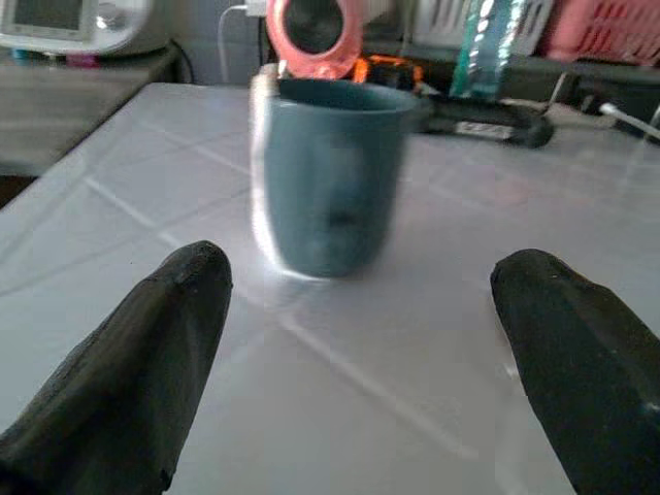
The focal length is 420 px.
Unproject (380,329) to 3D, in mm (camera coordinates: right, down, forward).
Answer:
(24, 40, 191)

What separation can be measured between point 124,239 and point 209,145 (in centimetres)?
17.8

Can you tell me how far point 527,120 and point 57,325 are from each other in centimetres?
51.9

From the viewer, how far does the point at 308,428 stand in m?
0.144

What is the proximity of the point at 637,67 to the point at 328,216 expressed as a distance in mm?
803

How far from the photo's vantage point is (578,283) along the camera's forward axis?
0.261ft

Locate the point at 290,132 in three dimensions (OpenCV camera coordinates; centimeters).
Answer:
(-1.6, -4.6, 17.7)

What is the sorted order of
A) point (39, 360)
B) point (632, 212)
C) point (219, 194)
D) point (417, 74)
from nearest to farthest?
point (39, 360), point (219, 194), point (632, 212), point (417, 74)

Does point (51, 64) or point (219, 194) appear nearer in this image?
point (219, 194)

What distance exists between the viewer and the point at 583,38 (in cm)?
68.1

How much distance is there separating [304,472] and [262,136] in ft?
0.451

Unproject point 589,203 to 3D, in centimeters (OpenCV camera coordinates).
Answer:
(22.5, -3.3, 35.8)

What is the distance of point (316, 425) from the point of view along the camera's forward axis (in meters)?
0.145

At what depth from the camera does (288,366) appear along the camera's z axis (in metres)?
0.166

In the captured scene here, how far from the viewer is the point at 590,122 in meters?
0.638

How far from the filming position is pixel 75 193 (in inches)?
11.02

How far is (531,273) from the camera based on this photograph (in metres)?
0.088

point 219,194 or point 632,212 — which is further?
point 632,212

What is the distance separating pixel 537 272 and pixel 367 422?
9.0 centimetres

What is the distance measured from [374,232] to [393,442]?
0.099 m

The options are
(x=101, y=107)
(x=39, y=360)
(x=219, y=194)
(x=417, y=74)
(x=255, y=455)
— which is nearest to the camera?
(x=255, y=455)

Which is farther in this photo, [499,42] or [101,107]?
[499,42]

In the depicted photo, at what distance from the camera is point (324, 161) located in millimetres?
175
